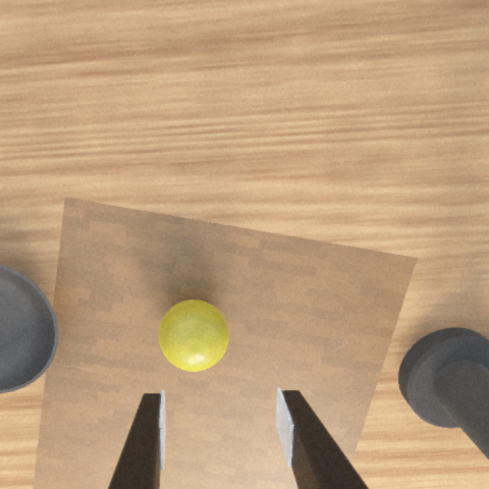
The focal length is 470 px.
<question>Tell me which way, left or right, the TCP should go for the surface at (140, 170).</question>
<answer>left</answer>
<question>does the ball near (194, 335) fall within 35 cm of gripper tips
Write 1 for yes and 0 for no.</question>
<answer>1</answer>
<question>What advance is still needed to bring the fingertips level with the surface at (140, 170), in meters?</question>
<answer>0.265</answer>
